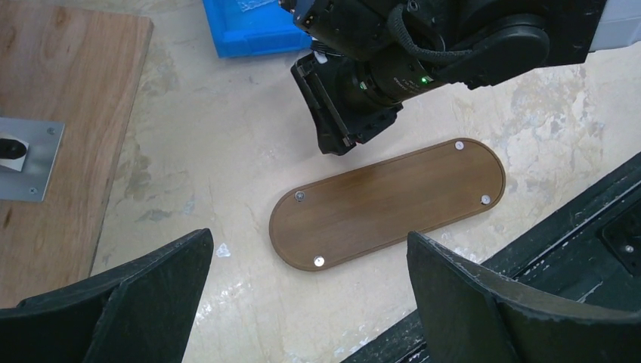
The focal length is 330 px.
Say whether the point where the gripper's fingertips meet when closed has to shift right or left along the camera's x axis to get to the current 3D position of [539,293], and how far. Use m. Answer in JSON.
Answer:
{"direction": "right", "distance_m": 0.060}

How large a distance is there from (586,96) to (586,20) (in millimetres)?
441

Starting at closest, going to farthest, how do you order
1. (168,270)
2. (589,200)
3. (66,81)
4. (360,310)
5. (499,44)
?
(168,270), (499,44), (360,310), (66,81), (589,200)

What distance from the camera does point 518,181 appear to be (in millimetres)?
449

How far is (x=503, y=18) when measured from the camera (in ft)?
0.535

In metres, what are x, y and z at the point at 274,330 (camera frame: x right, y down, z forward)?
(-0.059, 0.171, 0.375)

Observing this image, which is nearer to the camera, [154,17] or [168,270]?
[168,270]

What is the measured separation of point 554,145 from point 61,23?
70.9 centimetres

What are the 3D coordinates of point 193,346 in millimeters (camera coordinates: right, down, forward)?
(-147, 184, 364)

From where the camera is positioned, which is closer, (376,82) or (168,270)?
(168,270)

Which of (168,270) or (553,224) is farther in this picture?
(553,224)

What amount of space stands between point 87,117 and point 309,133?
281mm

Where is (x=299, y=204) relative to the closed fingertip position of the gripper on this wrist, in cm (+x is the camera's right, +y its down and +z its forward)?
(-2.2, 0.1, 24.0)

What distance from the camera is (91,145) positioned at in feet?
1.306

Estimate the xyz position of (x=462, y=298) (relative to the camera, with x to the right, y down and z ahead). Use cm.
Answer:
(3.8, 3.2, 8.9)

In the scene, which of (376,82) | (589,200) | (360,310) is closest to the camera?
(376,82)

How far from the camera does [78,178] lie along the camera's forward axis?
0.386 metres

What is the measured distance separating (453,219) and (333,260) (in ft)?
0.519

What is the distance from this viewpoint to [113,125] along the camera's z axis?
16.04 inches

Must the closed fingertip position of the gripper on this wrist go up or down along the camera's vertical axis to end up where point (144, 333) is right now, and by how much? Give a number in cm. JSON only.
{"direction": "down", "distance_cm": 1.8}

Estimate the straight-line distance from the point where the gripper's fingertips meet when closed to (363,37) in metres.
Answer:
0.137

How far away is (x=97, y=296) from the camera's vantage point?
0.243ft

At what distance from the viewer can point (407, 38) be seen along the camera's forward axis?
0.191m

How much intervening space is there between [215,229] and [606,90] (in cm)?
61.3

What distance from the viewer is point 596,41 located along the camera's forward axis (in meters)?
0.165

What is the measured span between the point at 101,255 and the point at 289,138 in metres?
0.265

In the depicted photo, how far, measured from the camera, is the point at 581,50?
0.169 m
